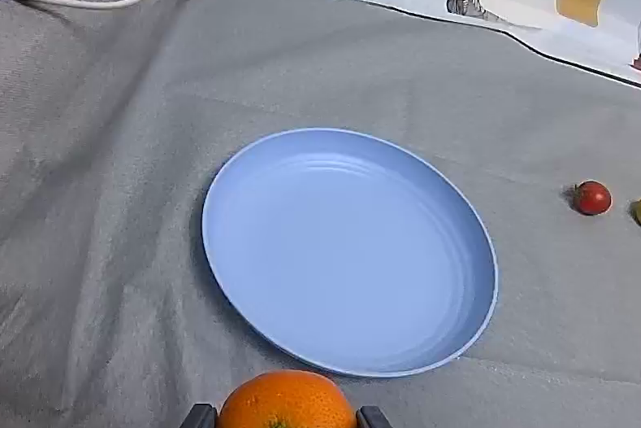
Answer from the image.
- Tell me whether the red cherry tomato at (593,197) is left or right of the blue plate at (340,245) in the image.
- right
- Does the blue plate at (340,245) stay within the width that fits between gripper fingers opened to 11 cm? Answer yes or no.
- no
